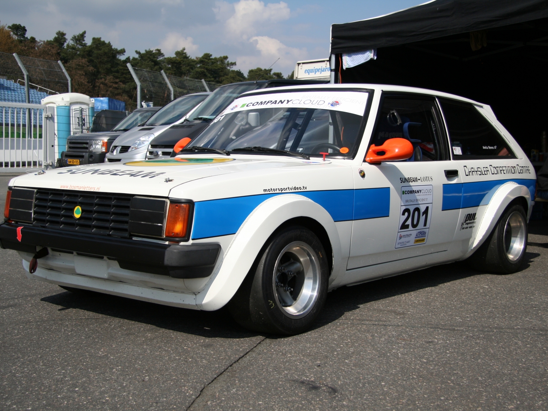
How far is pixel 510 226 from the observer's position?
5.07 m

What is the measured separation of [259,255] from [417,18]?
525 cm

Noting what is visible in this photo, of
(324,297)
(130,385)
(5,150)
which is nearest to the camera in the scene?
(130,385)

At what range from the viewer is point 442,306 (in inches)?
155

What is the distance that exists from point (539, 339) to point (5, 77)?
69.7 ft

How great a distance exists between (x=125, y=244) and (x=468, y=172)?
2.98m

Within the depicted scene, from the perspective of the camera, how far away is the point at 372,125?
3.85m

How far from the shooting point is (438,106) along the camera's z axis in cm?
451

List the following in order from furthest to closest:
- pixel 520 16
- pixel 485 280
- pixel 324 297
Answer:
1. pixel 520 16
2. pixel 485 280
3. pixel 324 297

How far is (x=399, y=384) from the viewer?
2607 mm

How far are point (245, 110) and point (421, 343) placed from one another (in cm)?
226

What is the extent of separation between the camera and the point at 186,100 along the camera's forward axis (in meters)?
10.4

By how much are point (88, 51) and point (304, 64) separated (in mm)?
52565

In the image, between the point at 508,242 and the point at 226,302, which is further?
the point at 508,242

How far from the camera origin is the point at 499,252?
4884mm

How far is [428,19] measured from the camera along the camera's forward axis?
22.8ft

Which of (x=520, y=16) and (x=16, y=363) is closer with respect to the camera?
(x=16, y=363)

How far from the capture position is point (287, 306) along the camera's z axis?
10.7 feet

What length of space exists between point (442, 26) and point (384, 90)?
10.9 ft

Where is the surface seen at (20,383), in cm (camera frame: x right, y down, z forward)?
(-118, 83, 251)

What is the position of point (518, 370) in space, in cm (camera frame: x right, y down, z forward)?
(127, 86, 282)

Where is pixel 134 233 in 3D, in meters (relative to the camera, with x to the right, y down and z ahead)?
(-0.73, 0.15, 2.84)

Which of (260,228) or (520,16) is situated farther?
(520,16)
